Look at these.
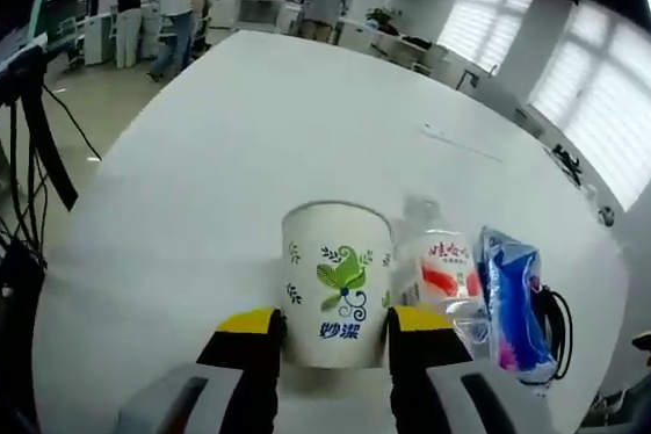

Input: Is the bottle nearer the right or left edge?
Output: right
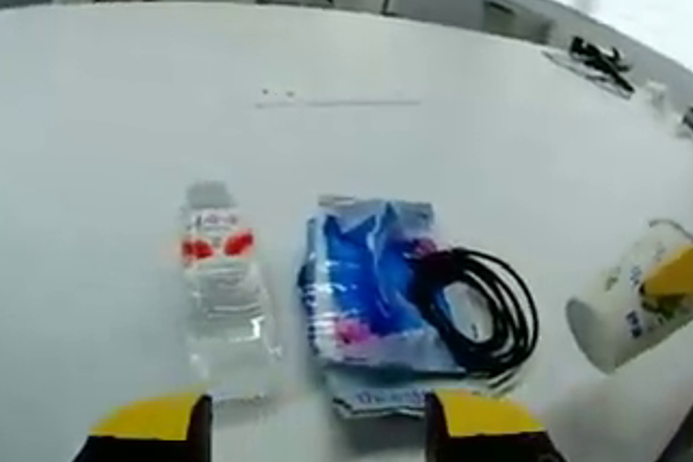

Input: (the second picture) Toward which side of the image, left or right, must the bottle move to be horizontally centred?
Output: right
